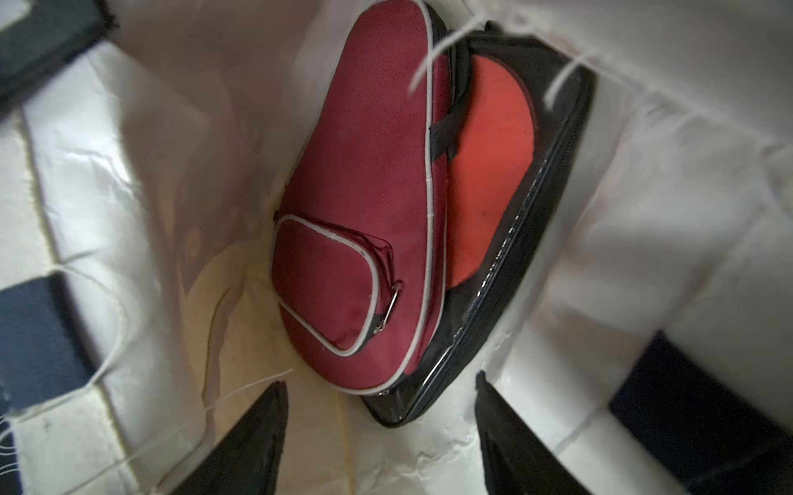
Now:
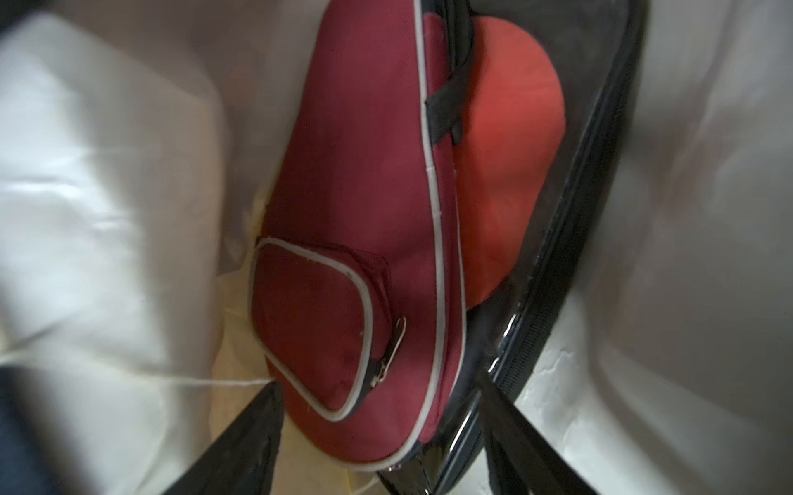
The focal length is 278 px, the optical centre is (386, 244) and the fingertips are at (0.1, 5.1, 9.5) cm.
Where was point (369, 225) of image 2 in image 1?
[376, 215]
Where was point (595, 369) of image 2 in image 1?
[522, 343]
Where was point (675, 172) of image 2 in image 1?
[586, 214]
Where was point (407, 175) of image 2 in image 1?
[410, 182]
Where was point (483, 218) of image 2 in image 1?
[462, 223]
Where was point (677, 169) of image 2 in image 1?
[587, 211]
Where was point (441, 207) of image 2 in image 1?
[434, 210]
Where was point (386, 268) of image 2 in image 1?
[390, 250]
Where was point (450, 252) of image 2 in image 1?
[438, 243]
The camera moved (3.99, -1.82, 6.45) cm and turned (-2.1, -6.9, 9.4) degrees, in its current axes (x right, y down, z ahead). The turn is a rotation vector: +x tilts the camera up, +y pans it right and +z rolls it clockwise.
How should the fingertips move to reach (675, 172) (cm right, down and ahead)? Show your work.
Same point in image 1: (586, 214)
Lens distortion: small
Corrected for the turn = (586, 214) rotated by (2.1, 6.9, -9.4) degrees = (634, 161)
Shift in x = 634 - 675 = -41 px
Pixels from centre = 634 - 386 = 248 px
Depth = (focal length · move right - pixels from centre · move ahead) / shift = (278 · 3.99 - 248 · 6.45) / (-41) = (1109.22 - 1599.6) / (-41) = -490.38 / (-41) = 12.0 cm
Right of the camera ≈ 12.5 cm
Down from the camera ≈ -2.9 cm
Offset = (right, down, depth) - fingertips = (12.5, -2.9, 12.0) - (0.1, 5.1, 9.5) = (12.4, -8.0, 2.5) cm
Between the fingers? no
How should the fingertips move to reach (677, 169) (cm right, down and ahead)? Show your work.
Same point in image 1: (587, 211)
Lens distortion: small
Corrected for the turn = (587, 211) rotated by (2.1, 6.9, -9.4) degrees = (635, 158)
Shift in x = 635 - 677 = -42 px
Pixels from centre = 635 - 386 = 249 px
Depth = (focal length · move right - pixels from centre · move ahead) / shift = (278 · 3.99 - 249 · 6.45) / (-42) = (1109.22 - 1606.05) / (-42) = -496.83 / (-42) = 11.8 cm
Right of the camera ≈ 12.4 cm
Down from the camera ≈ -3.0 cm
Offset = (right, down, depth) - fingertips = (12.4, -3.0, 11.8) - (0.1, 5.1, 9.5) = (12.3, -8.1, 2.3) cm
Between the fingers? no
